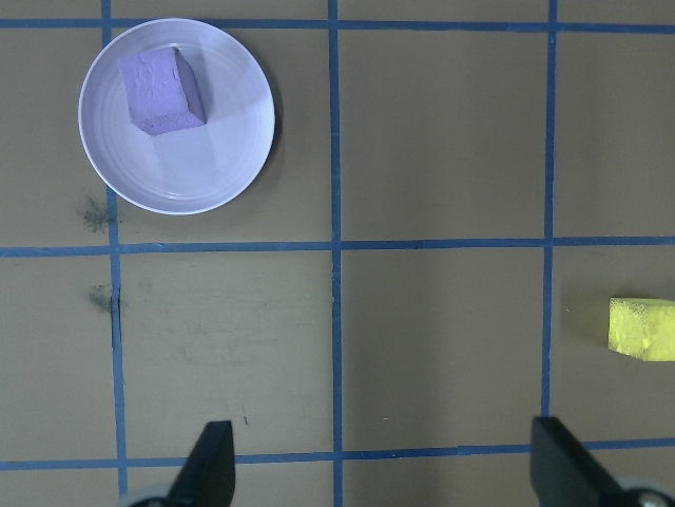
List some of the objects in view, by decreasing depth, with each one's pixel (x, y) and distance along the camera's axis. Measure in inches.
- white plate: [199, 170], 20.7 in
- yellow foam block: [643, 330], 19.7 in
- purple foam block: [160, 87], 18.2 in

